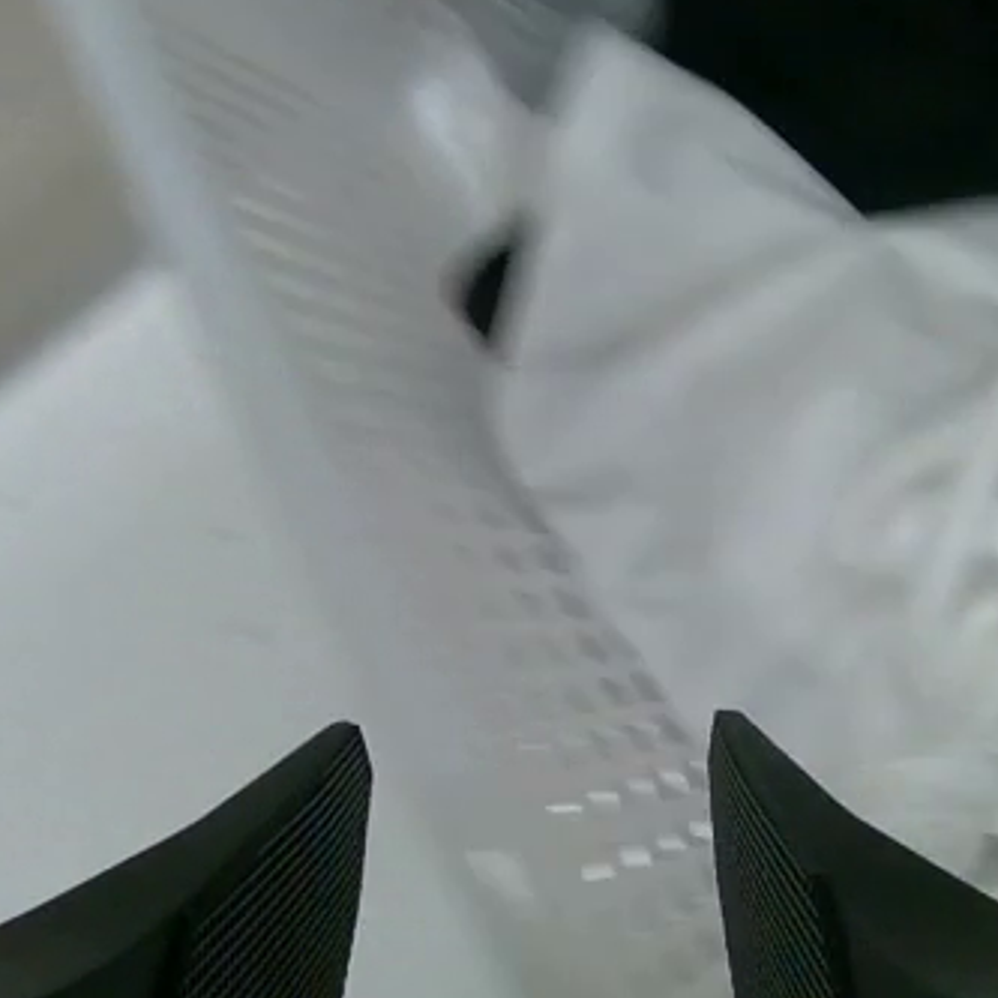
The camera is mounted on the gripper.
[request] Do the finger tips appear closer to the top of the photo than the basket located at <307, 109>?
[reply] no
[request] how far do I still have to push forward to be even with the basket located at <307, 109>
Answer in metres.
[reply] 0.187 m
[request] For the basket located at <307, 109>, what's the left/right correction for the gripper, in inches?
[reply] 2.3 in left
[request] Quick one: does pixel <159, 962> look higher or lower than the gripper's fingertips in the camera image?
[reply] lower
